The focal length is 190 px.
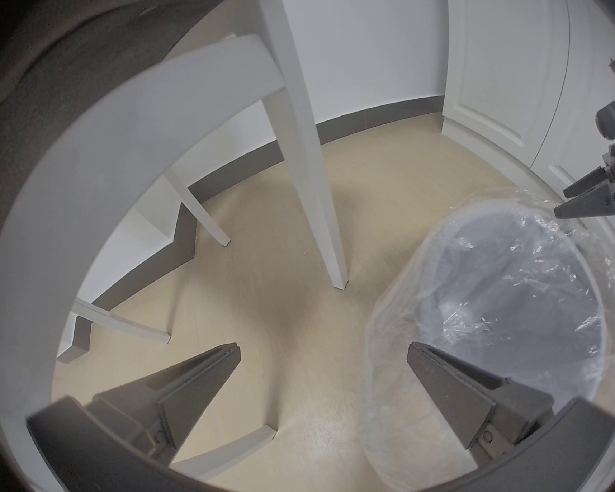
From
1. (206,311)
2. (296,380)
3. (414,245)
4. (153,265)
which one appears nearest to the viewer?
(296,380)

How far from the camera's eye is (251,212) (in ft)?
1.949

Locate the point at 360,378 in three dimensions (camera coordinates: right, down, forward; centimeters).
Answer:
(9.0, 23.3, 27.2)

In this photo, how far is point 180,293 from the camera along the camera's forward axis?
0.486 meters

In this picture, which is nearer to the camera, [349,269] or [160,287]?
[349,269]

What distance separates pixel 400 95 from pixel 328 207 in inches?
33.63

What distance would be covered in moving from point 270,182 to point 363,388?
66.3 centimetres

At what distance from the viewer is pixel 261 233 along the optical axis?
52.5 cm

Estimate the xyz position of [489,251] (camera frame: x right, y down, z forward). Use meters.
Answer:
(0.204, 0.004, 0.152)

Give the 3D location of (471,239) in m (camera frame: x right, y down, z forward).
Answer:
(0.162, -0.008, 0.143)

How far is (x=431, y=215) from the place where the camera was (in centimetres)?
41.3

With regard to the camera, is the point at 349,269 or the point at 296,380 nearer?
the point at 296,380

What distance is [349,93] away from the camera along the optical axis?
59.1 centimetres

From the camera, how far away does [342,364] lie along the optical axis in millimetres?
294

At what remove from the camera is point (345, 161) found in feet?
2.040

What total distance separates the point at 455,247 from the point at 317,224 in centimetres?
14.5

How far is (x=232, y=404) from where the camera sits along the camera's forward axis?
11.48 inches

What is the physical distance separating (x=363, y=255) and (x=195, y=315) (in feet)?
1.481

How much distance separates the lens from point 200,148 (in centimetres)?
57.5

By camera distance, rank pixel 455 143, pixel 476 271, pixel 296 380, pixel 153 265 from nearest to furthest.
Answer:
1. pixel 476 271
2. pixel 296 380
3. pixel 153 265
4. pixel 455 143

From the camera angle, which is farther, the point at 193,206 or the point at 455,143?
the point at 455,143

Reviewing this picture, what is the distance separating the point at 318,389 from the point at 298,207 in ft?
1.507

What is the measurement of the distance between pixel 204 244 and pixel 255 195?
23.9 centimetres
